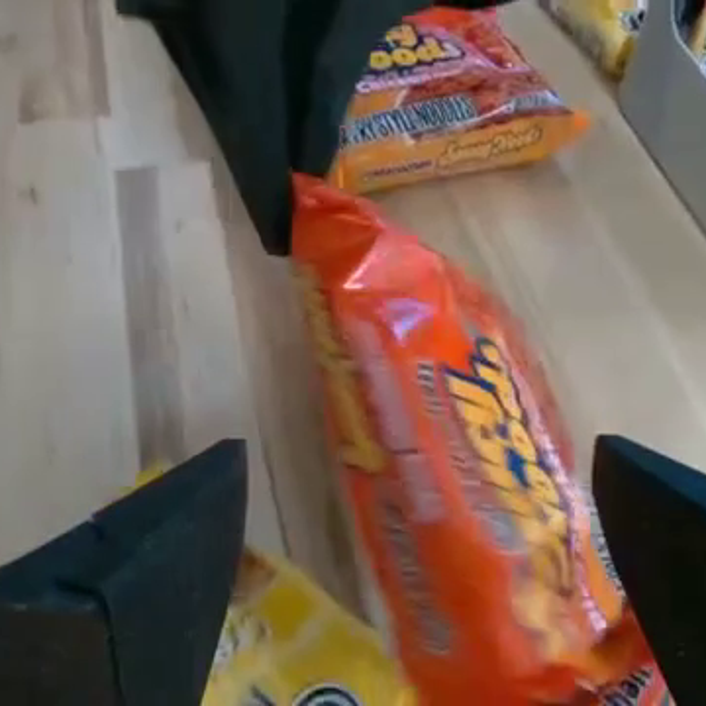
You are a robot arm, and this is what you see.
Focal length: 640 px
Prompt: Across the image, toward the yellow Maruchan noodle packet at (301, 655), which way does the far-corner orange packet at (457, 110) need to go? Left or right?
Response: left

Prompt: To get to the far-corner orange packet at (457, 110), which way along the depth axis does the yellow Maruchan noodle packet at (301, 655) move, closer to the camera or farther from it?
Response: farther

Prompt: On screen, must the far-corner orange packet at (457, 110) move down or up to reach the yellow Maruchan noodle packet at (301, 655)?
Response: down

